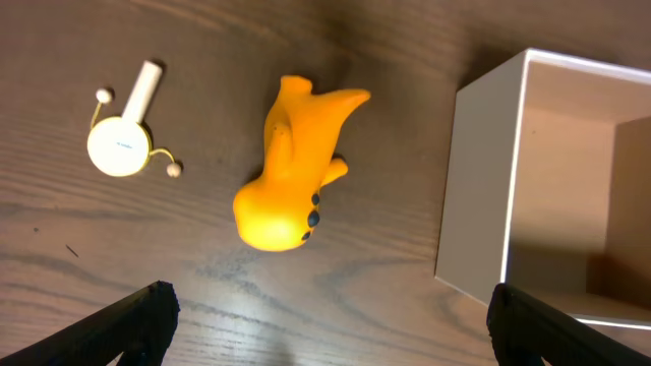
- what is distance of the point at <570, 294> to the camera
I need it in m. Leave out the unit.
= 0.32
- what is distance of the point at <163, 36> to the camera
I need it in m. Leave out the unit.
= 0.30
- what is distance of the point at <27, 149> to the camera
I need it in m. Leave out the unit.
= 0.28
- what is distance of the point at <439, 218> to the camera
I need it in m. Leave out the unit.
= 0.33
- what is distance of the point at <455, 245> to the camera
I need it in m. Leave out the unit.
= 0.29
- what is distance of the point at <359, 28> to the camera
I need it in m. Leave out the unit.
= 0.32
